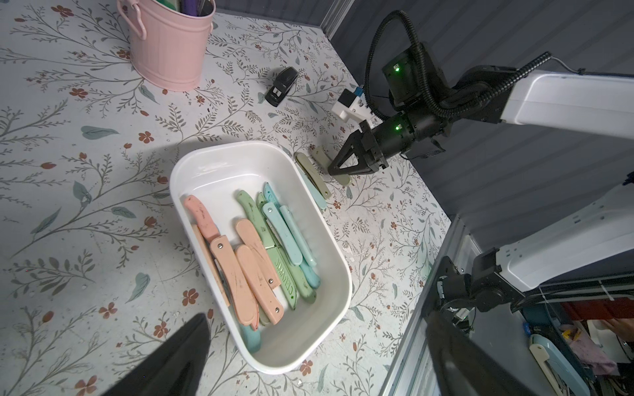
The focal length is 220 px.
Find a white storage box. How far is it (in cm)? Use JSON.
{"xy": [216, 171], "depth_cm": 30.3}
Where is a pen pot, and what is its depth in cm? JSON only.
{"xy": [168, 35], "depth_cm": 27.3}
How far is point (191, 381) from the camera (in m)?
0.08
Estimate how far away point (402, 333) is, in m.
0.40
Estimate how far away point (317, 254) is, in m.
0.34
